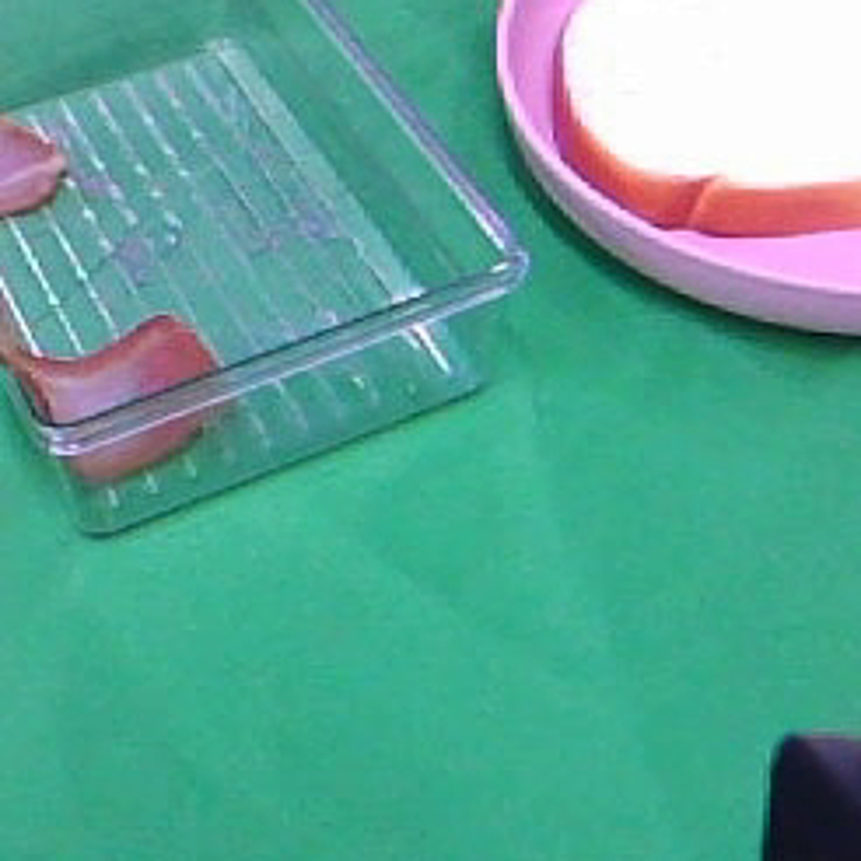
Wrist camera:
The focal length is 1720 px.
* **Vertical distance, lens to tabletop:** 357 millimetres
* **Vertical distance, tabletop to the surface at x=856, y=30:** 29 millimetres
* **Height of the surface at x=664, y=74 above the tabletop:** 27 millimetres
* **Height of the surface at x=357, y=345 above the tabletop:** 44 millimetres
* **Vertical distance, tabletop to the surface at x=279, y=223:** 0 millimetres
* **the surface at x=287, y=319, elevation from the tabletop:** 0 millimetres
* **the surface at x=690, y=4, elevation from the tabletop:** 29 millimetres
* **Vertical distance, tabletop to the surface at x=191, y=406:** 43 millimetres
